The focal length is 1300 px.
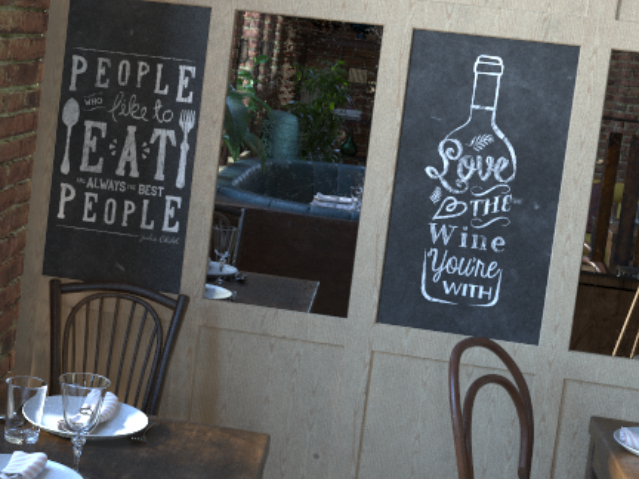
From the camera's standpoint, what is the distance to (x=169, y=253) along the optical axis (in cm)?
346

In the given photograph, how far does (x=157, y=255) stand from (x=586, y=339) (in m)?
1.12

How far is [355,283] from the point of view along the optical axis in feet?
11.3

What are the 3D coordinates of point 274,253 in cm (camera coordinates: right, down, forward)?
(-12, 4, 345)

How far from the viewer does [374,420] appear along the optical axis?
138 inches

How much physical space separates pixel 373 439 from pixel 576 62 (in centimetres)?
110

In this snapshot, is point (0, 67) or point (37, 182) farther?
point (37, 182)

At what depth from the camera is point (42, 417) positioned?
2.77 metres

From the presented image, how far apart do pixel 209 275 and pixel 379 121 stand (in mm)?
603

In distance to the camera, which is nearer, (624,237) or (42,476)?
(42,476)

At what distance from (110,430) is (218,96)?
3.33 ft

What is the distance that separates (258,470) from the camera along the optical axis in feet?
8.73

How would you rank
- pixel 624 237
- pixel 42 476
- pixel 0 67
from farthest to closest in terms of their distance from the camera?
1. pixel 624 237
2. pixel 0 67
3. pixel 42 476

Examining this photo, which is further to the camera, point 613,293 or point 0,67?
point 613,293

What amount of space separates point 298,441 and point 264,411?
118 millimetres

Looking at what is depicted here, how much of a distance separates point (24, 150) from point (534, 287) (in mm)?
1355

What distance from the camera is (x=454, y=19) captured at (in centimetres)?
333

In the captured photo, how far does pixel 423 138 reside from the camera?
3.38 meters

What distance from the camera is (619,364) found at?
3435 mm

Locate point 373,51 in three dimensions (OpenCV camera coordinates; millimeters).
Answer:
(136, -483, 3356)

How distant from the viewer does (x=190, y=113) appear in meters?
3.40

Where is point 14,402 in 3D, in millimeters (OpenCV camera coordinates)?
(-609, 328, 2583)

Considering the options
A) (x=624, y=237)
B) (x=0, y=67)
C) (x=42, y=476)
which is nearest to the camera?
(x=42, y=476)
